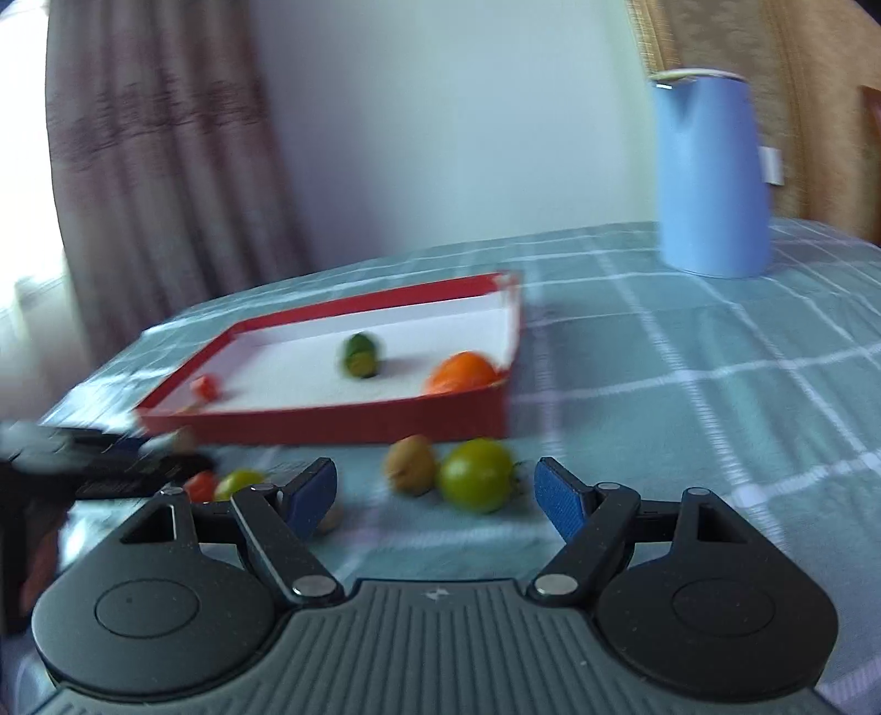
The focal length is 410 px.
Before I go further, how long is the orange at pixel (466, 370)?
[1] 7.7 centimetres
[2] 3.8 centimetres
Answer: 2
Q: distance between the red tomato at pixel (200, 487) and the light blue kettle at pixel (714, 202)?
[1] 50.9 centimetres
[2] 100.1 centimetres
Answer: 1
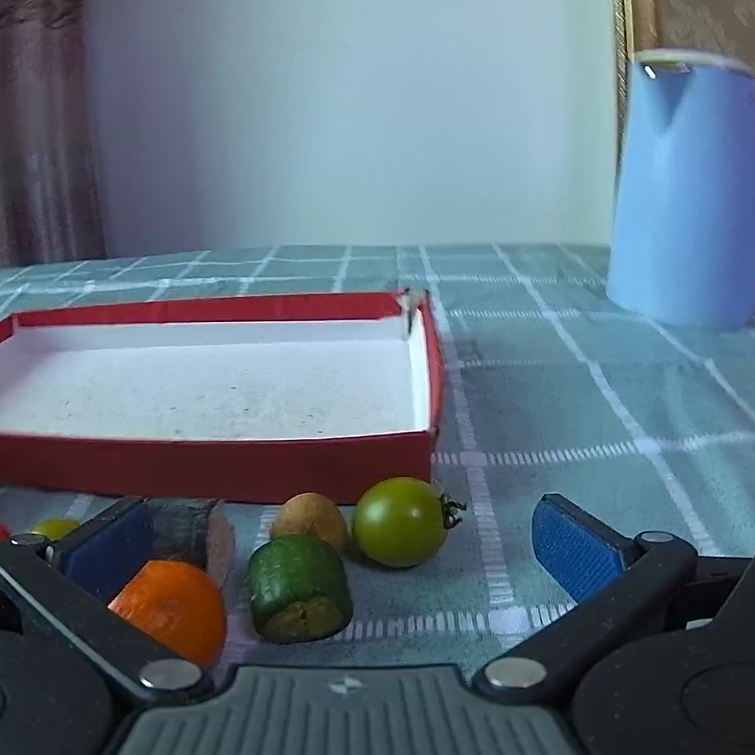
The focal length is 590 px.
Q: distance between the pale blue kettle at pixel (688, 225) and the green fruit at pixel (400, 523)?
[1] 25.6 centimetres
[2] 17.3 centimetres
[3] 38.0 centimetres
[4] 11.6 centimetres
Answer: 3
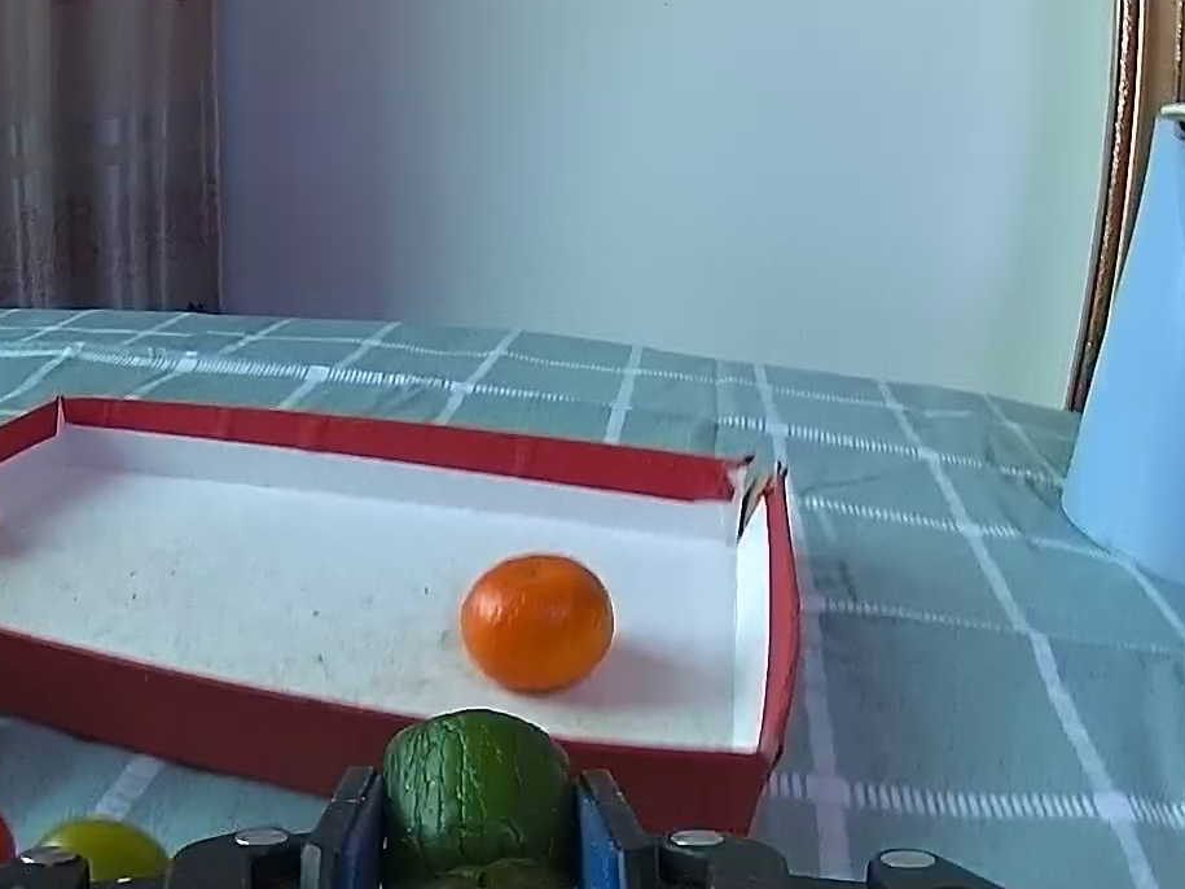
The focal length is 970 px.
Q: distance between the orange fruit at pixel (534, 623) and the red cardboard tray at pixel (224, 588)?
[1] 12.0 centimetres
[2] 22.5 centimetres
Answer: 1
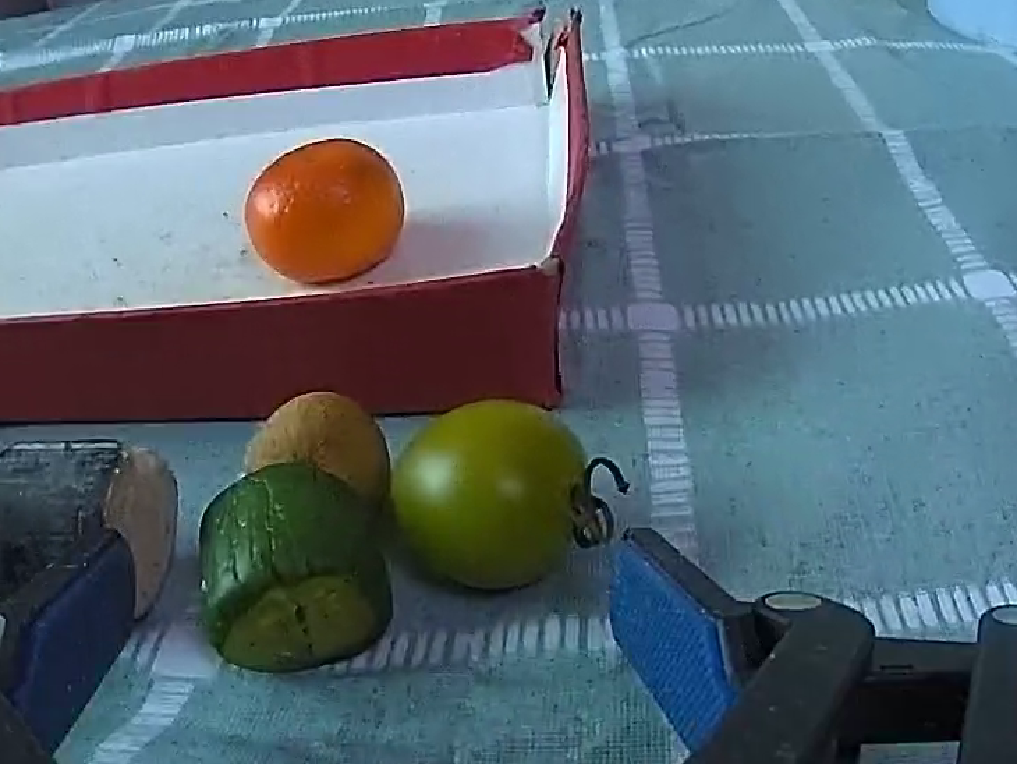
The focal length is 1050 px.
Q: distance between the tan fruit at pixel (326, 430) and the green chunk at pixel (296, 587)?
[1] 4.0 centimetres
[2] 5.7 centimetres
Answer: 1
